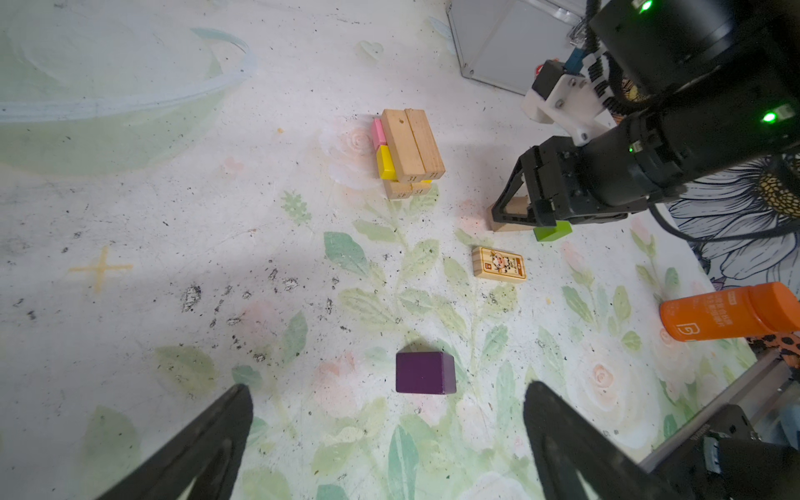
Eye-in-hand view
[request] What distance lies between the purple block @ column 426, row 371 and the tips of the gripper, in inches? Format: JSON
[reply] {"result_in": 5.8}
